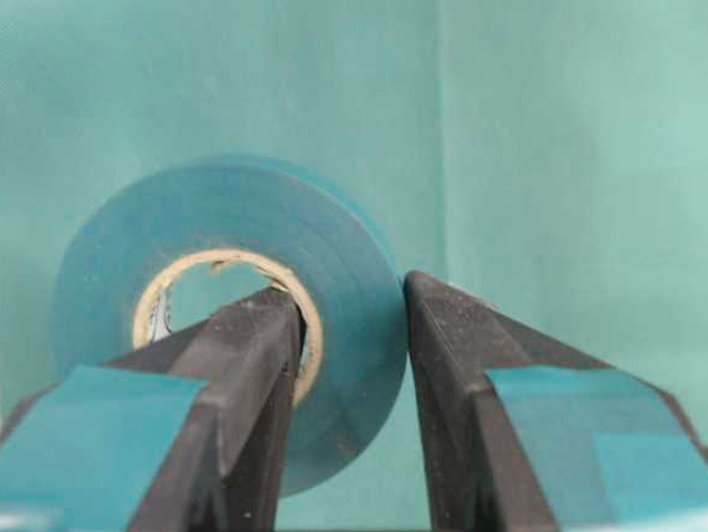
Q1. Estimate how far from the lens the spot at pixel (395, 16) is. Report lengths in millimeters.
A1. around 284 mm

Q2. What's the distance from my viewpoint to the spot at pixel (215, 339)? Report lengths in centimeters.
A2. around 11.7 cm

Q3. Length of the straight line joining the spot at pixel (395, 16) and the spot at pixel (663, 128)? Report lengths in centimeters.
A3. around 10.8 cm

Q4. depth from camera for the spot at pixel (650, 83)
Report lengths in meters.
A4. around 0.288 m

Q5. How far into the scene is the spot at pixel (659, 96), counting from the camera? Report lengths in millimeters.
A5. around 289 mm

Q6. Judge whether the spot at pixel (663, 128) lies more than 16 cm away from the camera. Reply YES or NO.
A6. YES

